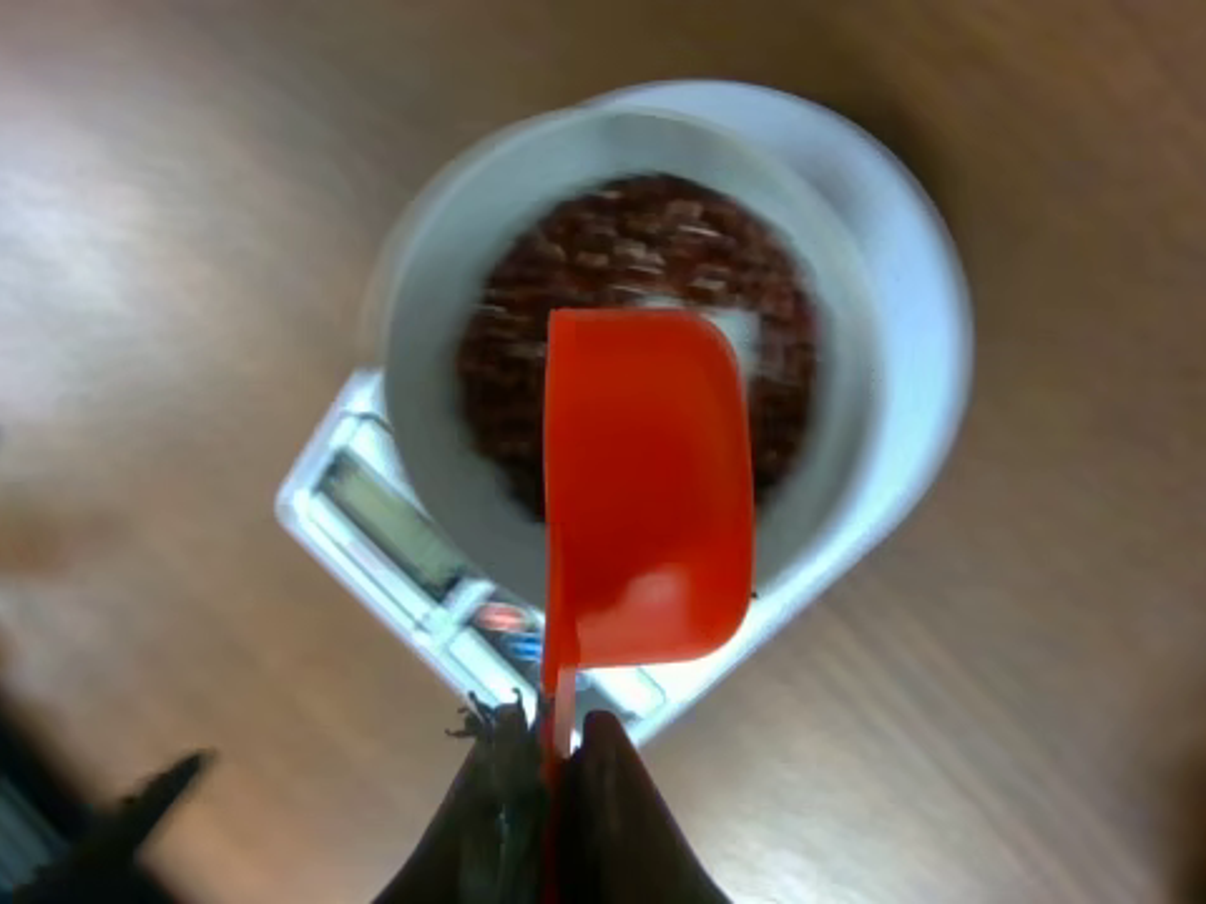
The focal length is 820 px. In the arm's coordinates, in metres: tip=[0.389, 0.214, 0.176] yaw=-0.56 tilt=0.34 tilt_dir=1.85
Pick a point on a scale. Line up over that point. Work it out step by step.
Scale: at (350, 511)
Where the gripper would land: (715, 449)
Error right in the picture ≈ -0.129 m
Error up in the picture ≈ -0.028 m
Picture right, in the arm's axes = (cos(yaw), sin(yaw)) = (cos(-0.56), sin(-0.56)) = (0.847, -0.531)
Picture up, in the arm's axes = (-sin(yaw), cos(yaw)) = (0.531, 0.847)
Move = error right * picture right + error up * picture up = -0.129 * (0.847, -0.531) + (-0.028) * (0.531, 0.847) = (-0.124, 0.045) m
New position = tip + move = (0.389, 0.214) + (-0.124, 0.045) = (0.265, 0.259) m
Length of the move = sqrt((-0.124)^2 + 0.045^2) = 0.132 m
Already lined up (within 0.02 m)? 0.132 >= 0.02, so no
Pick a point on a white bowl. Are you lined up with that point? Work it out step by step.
White bowl: at (571, 149)
Where the gripper would land: (715, 449)
Error right in the picture ≈ -0.030 m
Error up in the picture ≈ 0.084 m
Picture right, in the arm's axes = (cos(yaw), sin(yaw)) = (cos(-0.56), sin(-0.56)) = (0.847, -0.531)
Picture up, in the arm's axes = (-sin(yaw), cos(yaw)) = (0.531, 0.847)
Move = error right * picture right + error up * picture up = -0.030 * (0.847, -0.531) + 0.084 * (0.531, 0.847) = (0.019, 0.087) m
New position = tip + move = (0.389, 0.214) + (0.019, 0.087) = (0.408, 0.301) m
Length of the move = sqrt(0.019^2 + 0.087^2) = 0.089 m
Lined up (within 0.02 m)? 0.089 >= 0.02, so no
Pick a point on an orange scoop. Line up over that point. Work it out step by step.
Orange scoop: at (644, 423)
Where the gripper would land: (715, 449)
Error right in the picture ≈ 0.005 m (measured parallel to the ground, though from here the point appears left of the landing spot)
Error up in the picture ≈ 0.036 m
Picture right, in the arm's axes = (cos(yaw), sin(yaw)) = (cos(-0.56), sin(-0.56)) = (0.847, -0.531)
Picture up, in the arm's axes = (-sin(yaw), cos(yaw)) = (0.531, 0.847)
Move = error right * picture right + error up * picture up = 0.005 * (0.847, -0.531) + 0.036 * (0.531, 0.847) = (0.023, 0.028) m
New position = tip + move = (0.389, 0.214) + (0.023, 0.028) = (0.412, 0.242) m
Length of the move = sqrt(0.023^2 + 0.028^2) = 0.036 m
Already lined up (within 0.02 m)? 0.036 >= 0.02, so no
